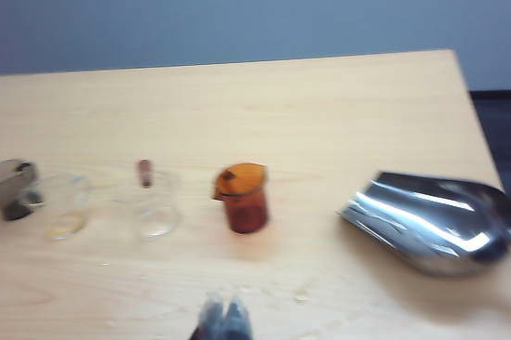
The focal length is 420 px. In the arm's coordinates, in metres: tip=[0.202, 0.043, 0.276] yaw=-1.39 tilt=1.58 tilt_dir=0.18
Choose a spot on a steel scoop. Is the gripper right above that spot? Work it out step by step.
Steel scoop: at (447, 225)
Spot straight below the gripper: below the picture
Gap right in the picture ≈ 0.146 m
Gap up in the picture ≈ 0.252 m
Picture right, in the arm's axes = (cos(yaw), sin(yaw)) = (cos(-1.39), sin(-1.39)) = (0.180, -0.984)
Picture up, in the arm's axes = (-sin(yaw), cos(yaw)) = (0.984, 0.180)
Move = gap right * picture right + gap up * picture up = 0.146 * (0.180, -0.984) + 0.252 * (0.984, 0.180) = (0.274, -0.098) m
Target = tip + move = (0.202, 0.043) + (0.274, -0.098) = (0.476, -0.055) m
Length of the move = sqrt(0.274^2 + (-0.098)^2) = 0.291 m
Lined up (within 0.02 m)? 0.291 >= 0.02, so no
